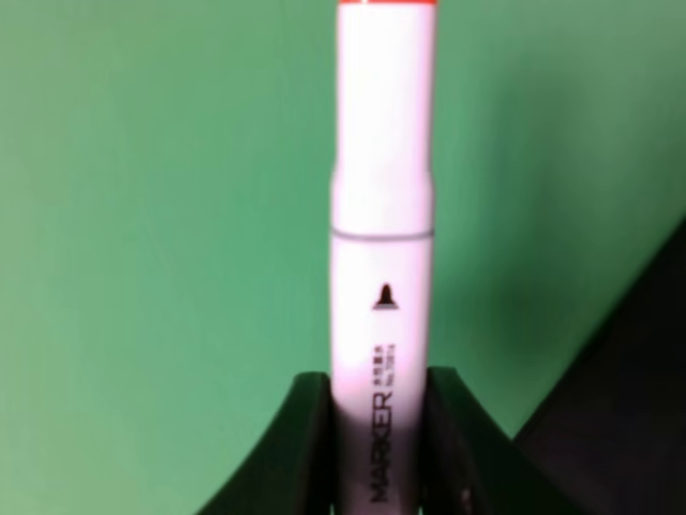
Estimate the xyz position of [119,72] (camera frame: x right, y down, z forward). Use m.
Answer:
(-0.081, -0.066, 0.238)

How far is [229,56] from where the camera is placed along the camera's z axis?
0.769 feet

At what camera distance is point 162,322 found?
27.0 centimetres

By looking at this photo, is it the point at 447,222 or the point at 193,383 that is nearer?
the point at 447,222

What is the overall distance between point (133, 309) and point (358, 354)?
0.19 meters

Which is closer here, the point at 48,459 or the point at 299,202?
the point at 299,202

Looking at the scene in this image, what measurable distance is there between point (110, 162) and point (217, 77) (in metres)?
0.05

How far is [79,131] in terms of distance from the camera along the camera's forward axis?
246mm

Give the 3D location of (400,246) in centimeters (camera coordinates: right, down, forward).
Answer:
(0.9, -0.1, 9.5)

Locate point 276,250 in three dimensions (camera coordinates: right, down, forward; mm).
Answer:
(-26, -2, 257)

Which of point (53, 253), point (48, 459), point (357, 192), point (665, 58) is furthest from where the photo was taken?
point (48, 459)

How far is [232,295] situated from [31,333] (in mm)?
87

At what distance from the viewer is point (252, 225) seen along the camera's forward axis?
0.25 m

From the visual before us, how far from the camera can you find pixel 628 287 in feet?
0.83

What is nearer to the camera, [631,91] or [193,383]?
[631,91]

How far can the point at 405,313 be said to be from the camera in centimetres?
9.8

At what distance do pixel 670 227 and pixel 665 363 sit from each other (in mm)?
55

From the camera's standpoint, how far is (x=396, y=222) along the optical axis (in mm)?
95

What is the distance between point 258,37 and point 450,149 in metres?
0.08

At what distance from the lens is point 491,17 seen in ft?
0.74

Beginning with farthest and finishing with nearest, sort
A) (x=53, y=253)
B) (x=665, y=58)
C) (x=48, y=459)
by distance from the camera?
(x=48, y=459) → (x=53, y=253) → (x=665, y=58)

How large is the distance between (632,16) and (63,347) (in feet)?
0.83

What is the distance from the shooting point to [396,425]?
103 millimetres
